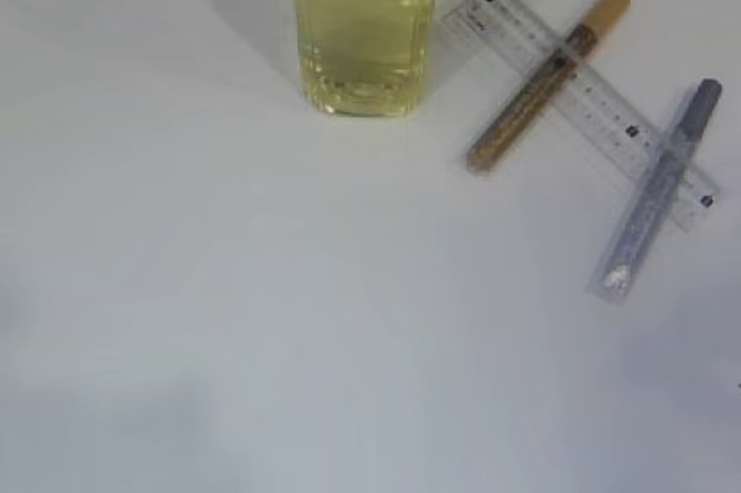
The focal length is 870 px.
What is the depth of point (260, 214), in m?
0.415
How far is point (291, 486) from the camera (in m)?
0.382
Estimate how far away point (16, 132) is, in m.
0.416
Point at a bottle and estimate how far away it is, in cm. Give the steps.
Location: (364, 6)
Opposite edges: (300, 34), (428, 34)
Apparent size = 428 - 300 = 128 px
Real size ~ 5.6 cm
Distance from the camera = focal length * real size / apparent size = 870 * 5.6 / 128 = 38.1 cm
